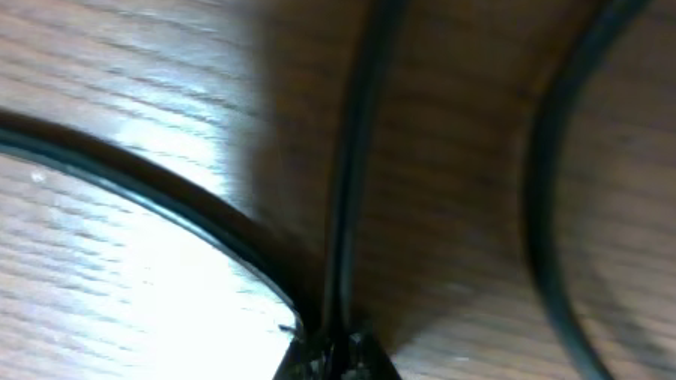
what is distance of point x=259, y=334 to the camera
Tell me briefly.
Approximately 9.6 cm.
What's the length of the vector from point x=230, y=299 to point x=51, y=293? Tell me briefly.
Approximately 3.6 cm.
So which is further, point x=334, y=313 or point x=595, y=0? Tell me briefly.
Point x=334, y=313, I'd say.
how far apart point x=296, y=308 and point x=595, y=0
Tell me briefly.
roughly 7.0 cm
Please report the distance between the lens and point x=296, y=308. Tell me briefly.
About 9.3 cm from the camera.
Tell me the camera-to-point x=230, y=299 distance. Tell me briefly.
The depth is 9.3 cm.
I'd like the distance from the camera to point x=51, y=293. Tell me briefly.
9.3 cm, roughly.
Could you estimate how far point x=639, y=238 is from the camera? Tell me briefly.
It's about 8.5 cm away.
